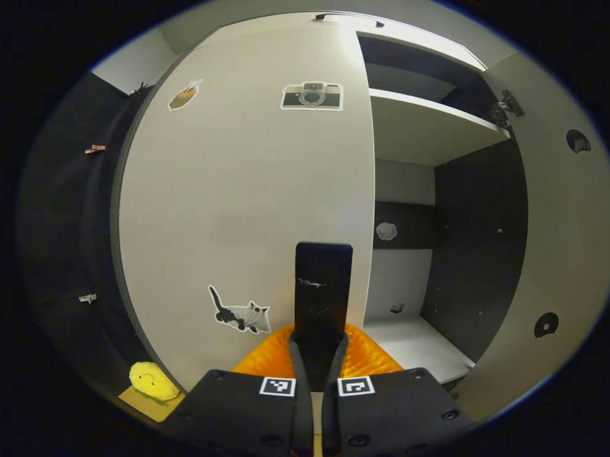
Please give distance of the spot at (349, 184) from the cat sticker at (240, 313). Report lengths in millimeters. 145
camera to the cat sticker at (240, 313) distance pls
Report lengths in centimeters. 15.0
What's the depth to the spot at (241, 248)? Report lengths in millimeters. 146
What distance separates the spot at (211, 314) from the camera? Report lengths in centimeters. 15.2
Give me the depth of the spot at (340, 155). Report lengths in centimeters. 14.0
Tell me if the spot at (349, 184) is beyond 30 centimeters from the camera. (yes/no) No.
